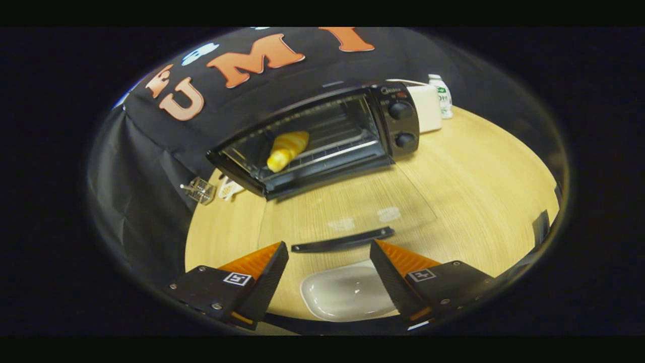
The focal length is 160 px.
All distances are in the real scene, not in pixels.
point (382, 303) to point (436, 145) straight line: 0.360 meters
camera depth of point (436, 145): 0.298 meters
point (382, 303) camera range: 0.159 meters
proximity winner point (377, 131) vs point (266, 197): point (377, 131)
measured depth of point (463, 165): 0.244 meters
